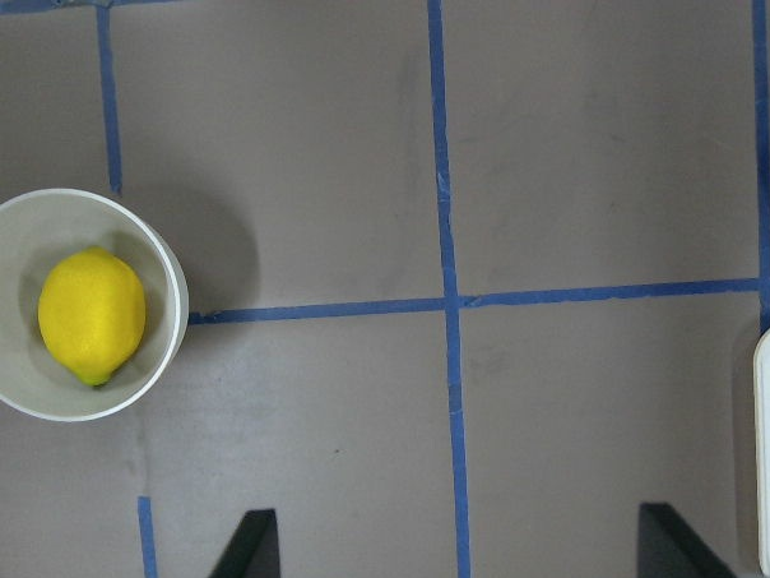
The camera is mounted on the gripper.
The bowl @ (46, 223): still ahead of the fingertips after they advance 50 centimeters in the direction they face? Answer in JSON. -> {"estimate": false}
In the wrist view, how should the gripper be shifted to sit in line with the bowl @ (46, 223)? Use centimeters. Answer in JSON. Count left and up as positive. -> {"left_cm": 26.4, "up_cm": 8.6}
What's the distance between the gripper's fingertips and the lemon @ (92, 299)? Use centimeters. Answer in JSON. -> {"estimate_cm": 33.5}
